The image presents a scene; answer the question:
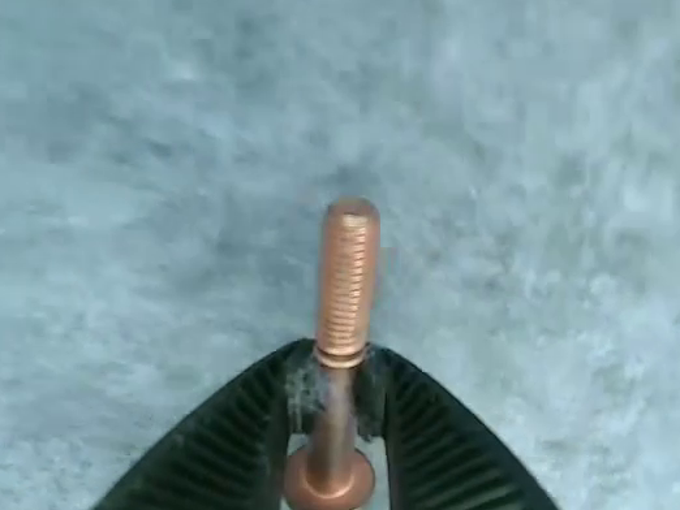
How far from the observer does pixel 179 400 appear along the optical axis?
13.9 cm

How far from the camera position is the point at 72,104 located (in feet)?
0.336

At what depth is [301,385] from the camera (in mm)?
109

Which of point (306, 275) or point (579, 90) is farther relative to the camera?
point (306, 275)

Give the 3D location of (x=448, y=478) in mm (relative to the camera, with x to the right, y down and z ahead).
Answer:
(16, 34, 88)

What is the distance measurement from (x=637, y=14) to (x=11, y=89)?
0.102 m

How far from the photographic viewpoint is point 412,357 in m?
0.128

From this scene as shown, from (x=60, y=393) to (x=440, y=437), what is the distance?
0.091m

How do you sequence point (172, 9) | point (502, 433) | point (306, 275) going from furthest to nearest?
point (502, 433) → point (306, 275) → point (172, 9)

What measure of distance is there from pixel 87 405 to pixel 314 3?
0.343 feet

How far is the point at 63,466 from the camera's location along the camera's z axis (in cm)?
15.3

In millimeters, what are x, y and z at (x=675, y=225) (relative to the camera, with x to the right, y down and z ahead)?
(63, -6, 108)

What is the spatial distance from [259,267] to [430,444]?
0.156ft

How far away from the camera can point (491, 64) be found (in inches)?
3.70

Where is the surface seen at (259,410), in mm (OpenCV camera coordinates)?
(-14, 27, 102)

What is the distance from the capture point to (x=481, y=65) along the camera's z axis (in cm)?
9.4

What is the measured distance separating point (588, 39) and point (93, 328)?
0.364ft

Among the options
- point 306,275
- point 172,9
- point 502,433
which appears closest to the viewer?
point 172,9

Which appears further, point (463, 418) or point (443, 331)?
point (443, 331)

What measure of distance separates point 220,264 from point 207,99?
0.110 ft

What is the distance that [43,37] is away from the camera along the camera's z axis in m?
0.097

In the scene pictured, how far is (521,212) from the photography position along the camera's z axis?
0.355ft

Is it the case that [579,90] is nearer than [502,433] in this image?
Yes
